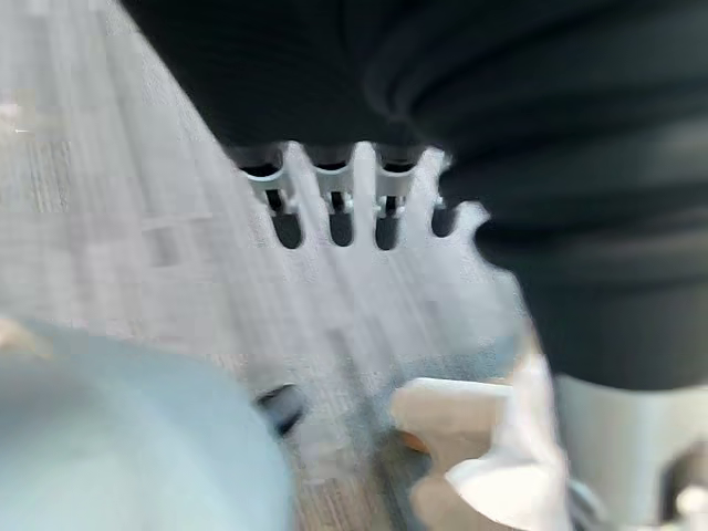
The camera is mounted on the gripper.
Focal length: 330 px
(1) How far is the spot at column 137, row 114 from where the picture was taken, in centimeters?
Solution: About 60.9 centimeters from the camera.
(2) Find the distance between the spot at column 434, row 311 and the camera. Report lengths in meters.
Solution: Depth: 0.604 meters.
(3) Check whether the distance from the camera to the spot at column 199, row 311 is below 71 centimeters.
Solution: yes
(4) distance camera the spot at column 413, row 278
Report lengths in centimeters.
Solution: 61.9 centimeters from the camera.
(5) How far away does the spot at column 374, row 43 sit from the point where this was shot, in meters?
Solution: The spot at column 374, row 43 sits about 0.055 meters away.
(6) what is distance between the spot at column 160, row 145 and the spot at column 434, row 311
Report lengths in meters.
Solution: Around 0.570 meters, point to point.
